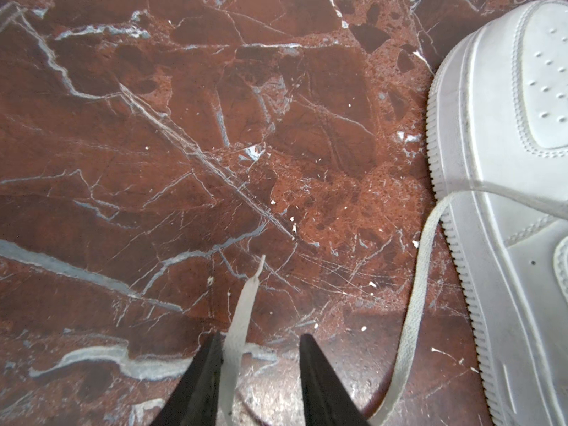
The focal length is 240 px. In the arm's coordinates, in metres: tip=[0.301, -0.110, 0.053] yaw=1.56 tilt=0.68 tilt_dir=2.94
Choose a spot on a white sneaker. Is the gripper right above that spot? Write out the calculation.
White sneaker: at (515, 107)
Going straight down, the gripper lands at: (246, 323)
Error right in the picture ≈ 0.149 m
Error up in the picture ≈ 0.112 m
Picture right, in the arm's axes = (cos(yaw), sin(yaw)) = (cos(1.56), sin(1.56)) = (0.011, 1.000)
Picture up, in the arm's axes = (-sin(yaw), cos(yaw)) = (-1.000, 0.011)
Move = error right · picture right + error up · picture up = 0.149 · (0.011, 1.000) + 0.112 · (-1.000, 0.011) = (-0.110, 0.150) m
New position = tip + move = (0.301, -0.110) + (-0.110, 0.150) = (0.191, 0.040) m
Distance to move = √((-0.110)² + 0.150²) = 0.186 m
Lined up (within 0.02 m)? 0.186 ≥ 0.02, so no
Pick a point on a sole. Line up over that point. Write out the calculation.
Sole: at (513, 366)
Going straight down, the gripper lands at: (246, 323)
Error right in the picture ≈ 0.150 m
Error up in the picture ≈ -0.023 m
Picture right, in the arm's axes = (cos(yaw), sin(yaw)) = (cos(1.56), sin(1.56)) = (0.011, 1.000)
Picture up, in the arm's axes = (-sin(yaw), cos(yaw)) = (-1.000, 0.011)
Move = error right · picture right + error up · picture up = 0.150 · (0.011, 1.000) + (-0.023) · (-1.000, 0.011) = (0.025, 0.150) m
New position = tip + move = (0.301, -0.110) + (0.025, 0.150) = (0.326, 0.040) m
Distance to move = √(0.025² + 0.150²) = 0.152 m
Lined up before the move (within 0.02 m)? 0.152 ≥ 0.02, so no
